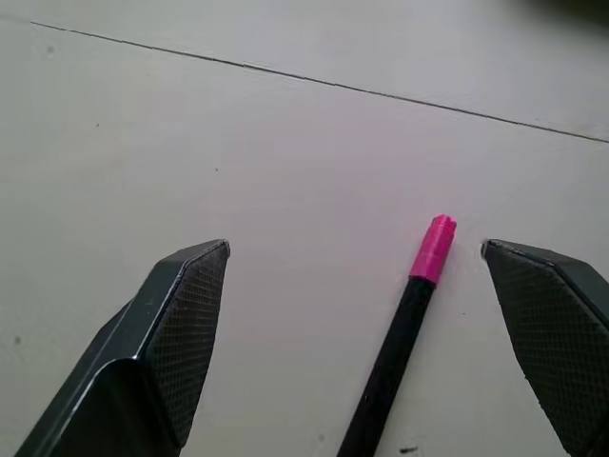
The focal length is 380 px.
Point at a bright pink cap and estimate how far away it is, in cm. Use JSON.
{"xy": [437, 246], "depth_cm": 16.6}
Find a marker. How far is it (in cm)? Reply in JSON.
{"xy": [390, 353], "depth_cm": 14.5}
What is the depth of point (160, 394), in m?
0.06
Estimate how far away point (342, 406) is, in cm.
13.8
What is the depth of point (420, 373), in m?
0.14
